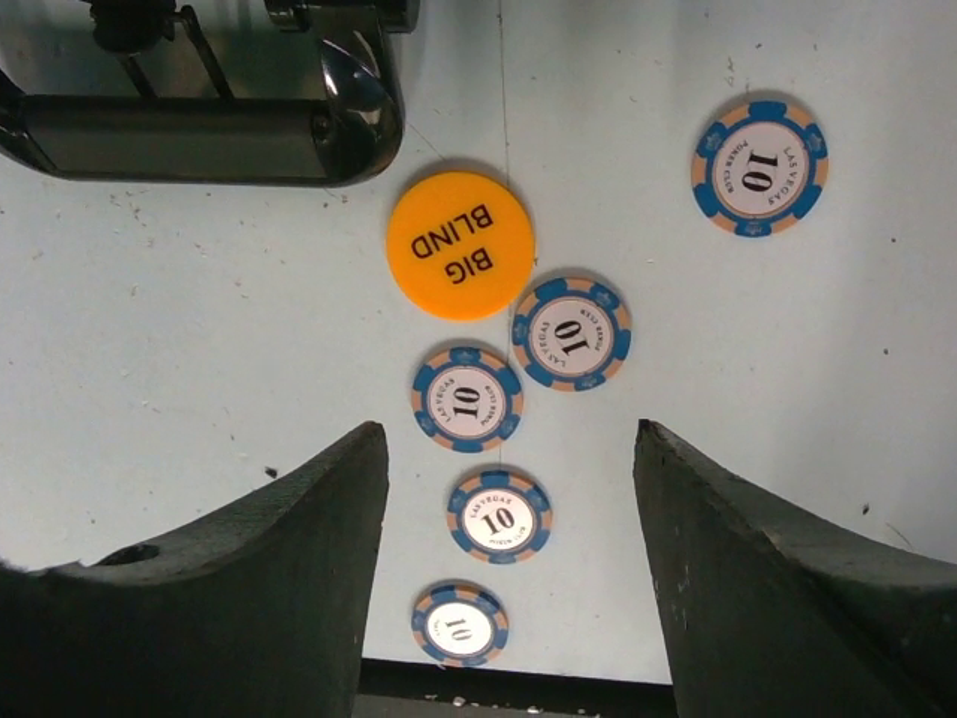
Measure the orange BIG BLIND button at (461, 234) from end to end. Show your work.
True span ≈ 4.8 cm
Opposite edges: (461, 172), (461, 319)
Span in pixels = 319 − 172 = 147 px
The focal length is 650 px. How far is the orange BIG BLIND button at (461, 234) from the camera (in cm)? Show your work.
Depth = focal length × true span ÷ span in pixels = 650 × 4.8 ÷ 147 = 21.2 cm
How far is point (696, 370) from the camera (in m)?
0.22
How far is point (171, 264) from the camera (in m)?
0.23
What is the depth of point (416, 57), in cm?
19.4
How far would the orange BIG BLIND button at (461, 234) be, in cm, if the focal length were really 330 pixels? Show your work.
Depth = focal length × true span ÷ span in pixels = 330 × 4.8 ÷ 147 = 10.8 cm
